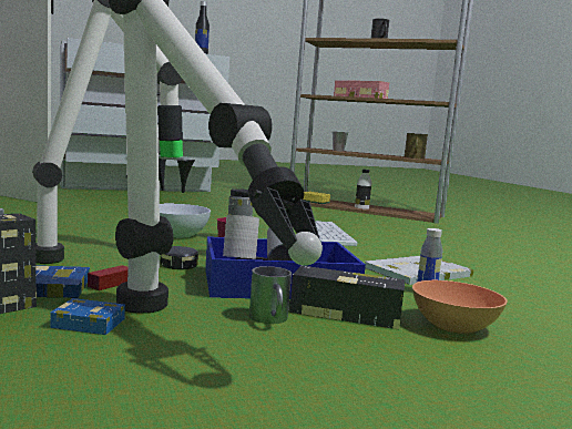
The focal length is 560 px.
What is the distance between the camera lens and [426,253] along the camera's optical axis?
118.2cm

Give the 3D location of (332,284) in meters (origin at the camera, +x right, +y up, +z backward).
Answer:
(0.081, -0.123, -0.986)

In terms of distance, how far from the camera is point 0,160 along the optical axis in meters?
1.967

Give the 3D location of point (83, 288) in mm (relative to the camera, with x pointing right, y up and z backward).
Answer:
(-381, -140, -1043)

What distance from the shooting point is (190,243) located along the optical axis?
149.3cm

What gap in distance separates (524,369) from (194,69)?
26.66 inches

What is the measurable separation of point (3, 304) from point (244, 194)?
74.1cm

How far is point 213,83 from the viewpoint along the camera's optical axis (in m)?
0.868

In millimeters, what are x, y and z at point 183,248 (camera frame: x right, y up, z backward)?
(-235, -79, -1277)

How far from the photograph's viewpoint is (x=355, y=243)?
1.621 meters

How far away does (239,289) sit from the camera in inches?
41.91

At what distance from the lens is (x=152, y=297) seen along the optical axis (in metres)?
0.942

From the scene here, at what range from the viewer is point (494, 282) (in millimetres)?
1348

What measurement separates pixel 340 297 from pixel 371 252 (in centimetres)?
59.8

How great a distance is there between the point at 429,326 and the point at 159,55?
80.6cm

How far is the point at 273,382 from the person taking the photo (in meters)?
0.731
